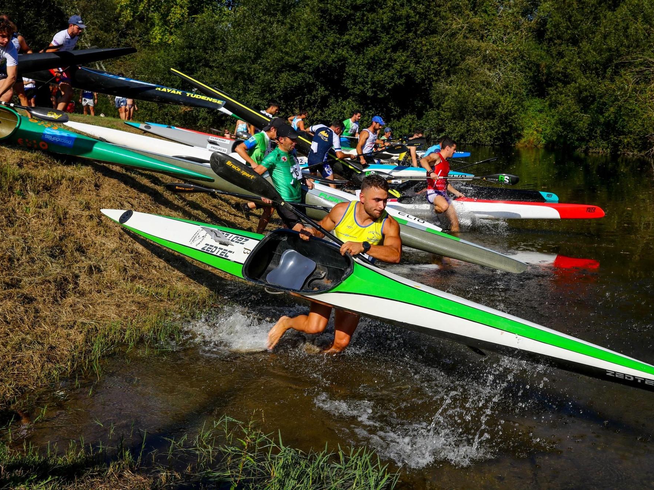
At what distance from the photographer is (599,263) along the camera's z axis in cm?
840

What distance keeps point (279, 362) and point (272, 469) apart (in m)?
1.64

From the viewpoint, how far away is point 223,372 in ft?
15.7

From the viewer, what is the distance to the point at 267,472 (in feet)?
11.5

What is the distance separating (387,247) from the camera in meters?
4.99

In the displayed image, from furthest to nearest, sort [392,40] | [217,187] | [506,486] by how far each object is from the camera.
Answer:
[392,40], [217,187], [506,486]

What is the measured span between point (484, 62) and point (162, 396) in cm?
3007

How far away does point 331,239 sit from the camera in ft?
17.0

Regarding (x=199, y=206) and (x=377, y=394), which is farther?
(x=199, y=206)

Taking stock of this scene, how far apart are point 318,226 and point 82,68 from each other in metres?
6.89

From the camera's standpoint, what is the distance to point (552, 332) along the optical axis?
422 centimetres

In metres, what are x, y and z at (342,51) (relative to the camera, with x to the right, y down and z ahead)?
(0.69, -8.92, 26.09)

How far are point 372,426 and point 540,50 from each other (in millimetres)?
31496

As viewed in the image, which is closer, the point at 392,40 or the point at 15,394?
the point at 15,394

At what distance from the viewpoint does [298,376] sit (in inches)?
190

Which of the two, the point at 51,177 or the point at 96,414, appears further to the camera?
the point at 51,177

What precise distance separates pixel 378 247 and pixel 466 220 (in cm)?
679

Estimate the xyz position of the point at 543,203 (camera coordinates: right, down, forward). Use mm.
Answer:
(4209, -810, 11094)

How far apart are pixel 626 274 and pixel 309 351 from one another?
16.2 feet

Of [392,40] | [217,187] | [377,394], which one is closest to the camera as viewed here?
[377,394]

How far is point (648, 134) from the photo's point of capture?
21535 millimetres

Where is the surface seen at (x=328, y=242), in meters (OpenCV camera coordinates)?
(0.01, -0.03, 5.28)

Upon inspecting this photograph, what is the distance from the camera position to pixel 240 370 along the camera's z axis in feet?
15.9
